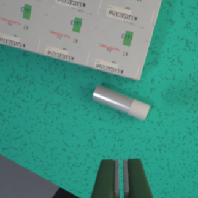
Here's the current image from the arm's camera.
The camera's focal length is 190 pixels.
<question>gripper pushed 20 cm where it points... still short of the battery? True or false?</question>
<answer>false</answer>
